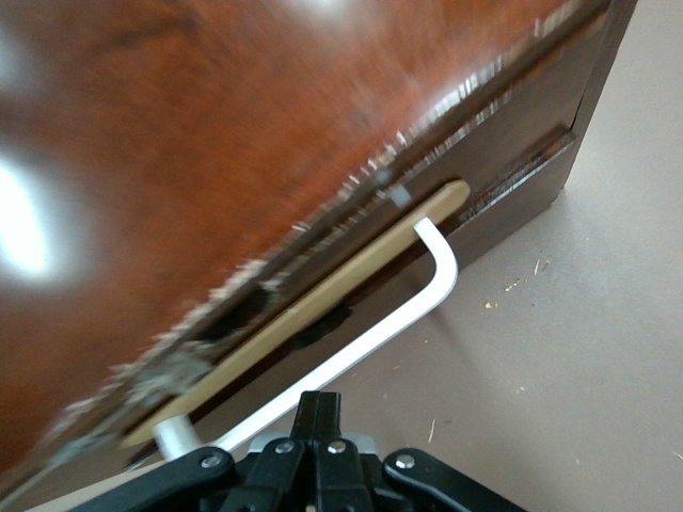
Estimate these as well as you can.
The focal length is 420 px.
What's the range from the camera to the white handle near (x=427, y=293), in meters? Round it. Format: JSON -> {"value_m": 0.16}
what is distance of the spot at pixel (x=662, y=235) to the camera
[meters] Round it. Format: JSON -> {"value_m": 0.27}
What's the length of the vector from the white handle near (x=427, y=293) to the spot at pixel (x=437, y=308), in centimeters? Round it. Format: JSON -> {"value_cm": 16}
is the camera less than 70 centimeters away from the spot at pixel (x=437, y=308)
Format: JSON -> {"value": true}
